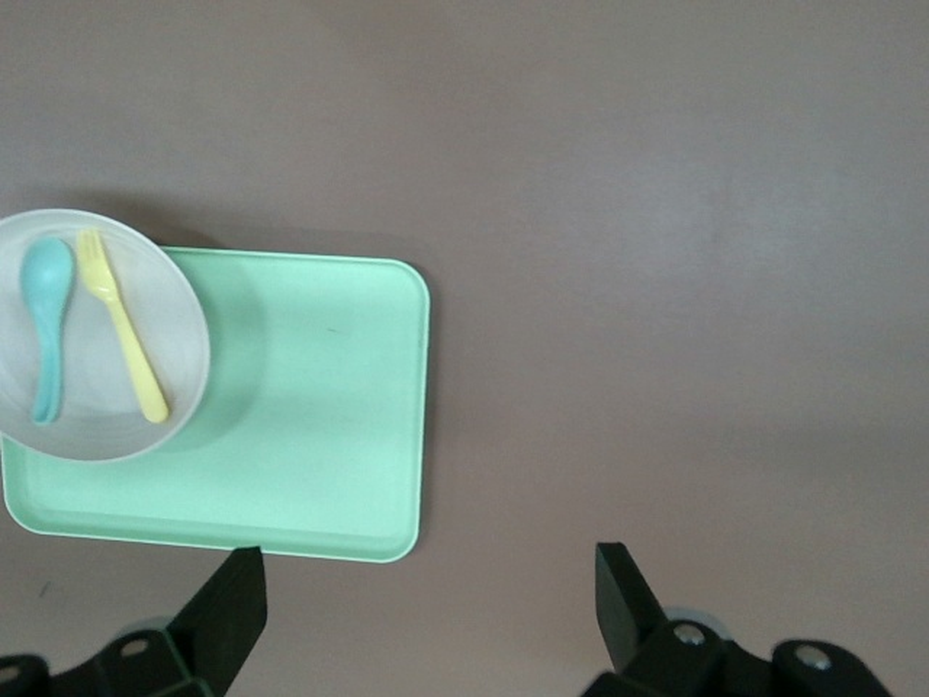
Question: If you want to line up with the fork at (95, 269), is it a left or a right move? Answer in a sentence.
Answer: Aligning the TCP with the fork at (95, 269) requires a shift to the left.

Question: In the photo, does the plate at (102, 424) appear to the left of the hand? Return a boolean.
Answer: True

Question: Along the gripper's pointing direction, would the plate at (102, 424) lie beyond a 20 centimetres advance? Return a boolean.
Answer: True

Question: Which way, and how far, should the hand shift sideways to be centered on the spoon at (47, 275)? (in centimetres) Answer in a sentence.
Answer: Measured left/right from the fingertips, the spoon at (47, 275) sits 32.4 centimetres left.

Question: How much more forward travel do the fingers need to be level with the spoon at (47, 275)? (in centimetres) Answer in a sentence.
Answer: Along the tool axis, the spoon at (47, 275) sits beyond the tool tip by 29.8 centimetres.

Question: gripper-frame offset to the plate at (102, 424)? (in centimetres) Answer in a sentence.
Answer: The hand-frame displacement from the fingertips to the plate at (102, 424) is 30.4 centimetres left, 4.1 centimetres down and 32.0 centimetres forward.

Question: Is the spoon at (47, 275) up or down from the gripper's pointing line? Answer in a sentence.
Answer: In the end effector's frame, pointing straight at the spoon at (47, 275) requires the gripper to move up.

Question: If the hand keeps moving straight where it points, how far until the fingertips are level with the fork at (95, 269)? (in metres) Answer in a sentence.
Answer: Counting only the direction the gripper points, the fork at (95, 269) is ahead of the jaw tips by 0.298 metres.

